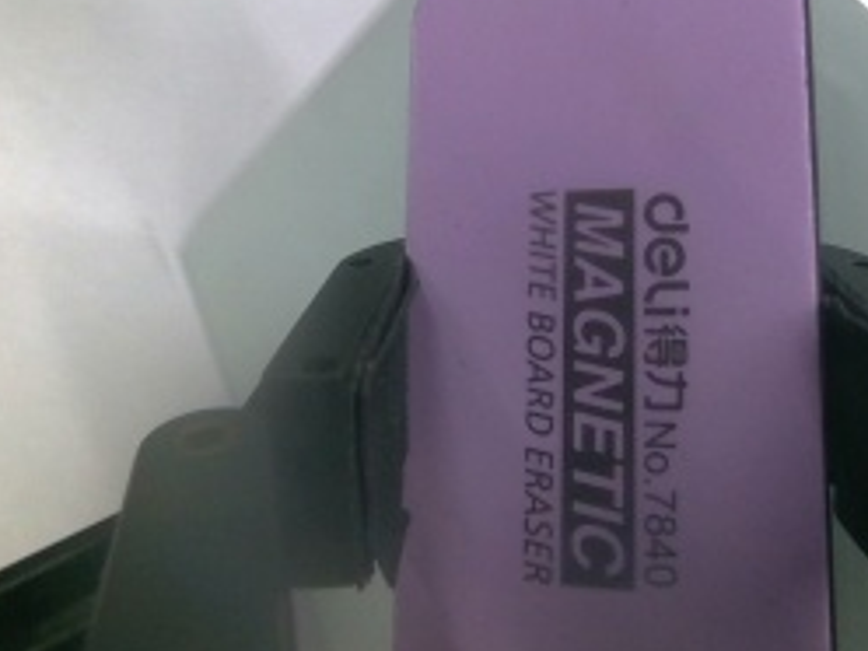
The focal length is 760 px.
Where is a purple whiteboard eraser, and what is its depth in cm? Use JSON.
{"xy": [614, 551], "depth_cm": 7.5}
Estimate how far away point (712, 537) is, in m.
0.074
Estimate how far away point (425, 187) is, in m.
0.087
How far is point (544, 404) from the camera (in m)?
0.079
